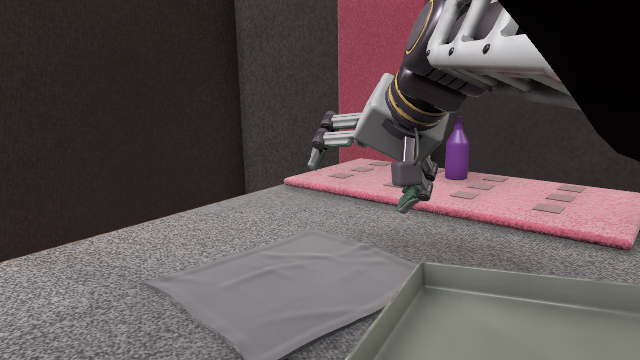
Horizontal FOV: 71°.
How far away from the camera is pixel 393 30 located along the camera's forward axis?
1738 mm

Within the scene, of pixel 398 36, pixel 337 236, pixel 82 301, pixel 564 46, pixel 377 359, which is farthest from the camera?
pixel 398 36

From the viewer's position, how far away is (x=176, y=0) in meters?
2.19

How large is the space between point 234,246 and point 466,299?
15.89 inches

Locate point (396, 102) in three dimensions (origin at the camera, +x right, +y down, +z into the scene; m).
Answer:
(0.074, -0.075, 0.436)

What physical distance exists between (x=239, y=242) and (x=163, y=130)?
1.64 meters

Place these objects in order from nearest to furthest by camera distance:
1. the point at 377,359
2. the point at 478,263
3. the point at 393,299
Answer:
1. the point at 377,359
2. the point at 393,299
3. the point at 478,263

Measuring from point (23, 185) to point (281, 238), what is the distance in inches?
59.37

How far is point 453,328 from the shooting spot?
41.6cm

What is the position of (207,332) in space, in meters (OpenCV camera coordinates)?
(-0.123, 0.167, 0.495)

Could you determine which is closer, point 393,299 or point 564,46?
point 564,46

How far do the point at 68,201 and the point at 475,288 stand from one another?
6.283ft

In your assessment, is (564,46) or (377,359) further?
(377,359)

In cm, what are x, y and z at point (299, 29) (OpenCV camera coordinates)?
(-10.0, -73.1, 220.1)

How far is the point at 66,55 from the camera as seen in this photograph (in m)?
1.85

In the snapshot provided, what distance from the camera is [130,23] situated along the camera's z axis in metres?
2.04

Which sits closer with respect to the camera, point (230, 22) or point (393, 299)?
point (393, 299)

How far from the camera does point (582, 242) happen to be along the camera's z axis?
730 millimetres

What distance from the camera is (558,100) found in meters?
0.26

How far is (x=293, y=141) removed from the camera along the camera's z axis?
236.8cm

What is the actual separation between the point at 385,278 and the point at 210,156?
2.00m

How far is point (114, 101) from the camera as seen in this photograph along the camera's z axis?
2.03 meters

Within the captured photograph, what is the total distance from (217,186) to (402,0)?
4.619 ft
